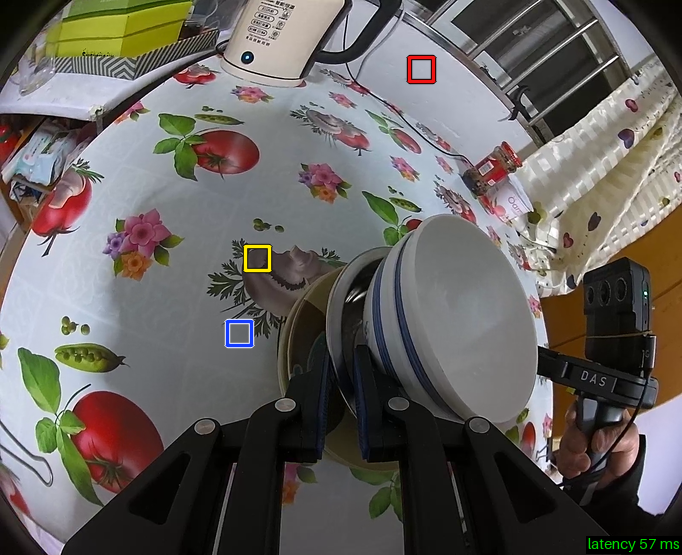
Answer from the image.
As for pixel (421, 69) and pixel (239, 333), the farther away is pixel (421, 69).
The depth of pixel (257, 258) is 7.3 inches.
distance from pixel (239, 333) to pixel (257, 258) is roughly 2.3 inches
